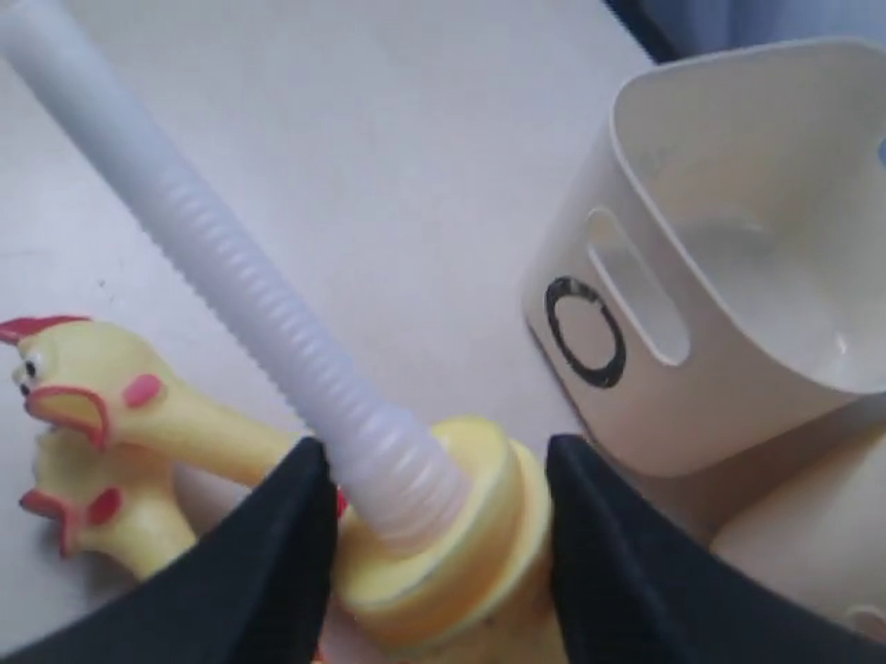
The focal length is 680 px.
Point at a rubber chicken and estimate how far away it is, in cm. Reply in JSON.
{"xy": [90, 376], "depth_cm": 26.7}
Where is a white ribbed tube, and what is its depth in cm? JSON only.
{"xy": [398, 477], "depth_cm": 9.4}
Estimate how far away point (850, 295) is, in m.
0.47
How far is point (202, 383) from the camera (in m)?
0.35
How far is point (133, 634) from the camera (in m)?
0.06
